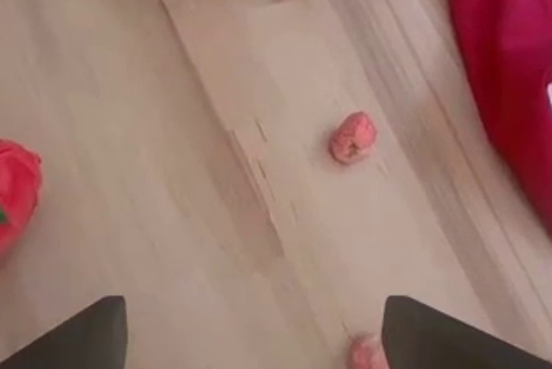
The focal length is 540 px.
The gap from the gripper tips to the red cloth seen at (x=529, y=32) is around 14 inches.
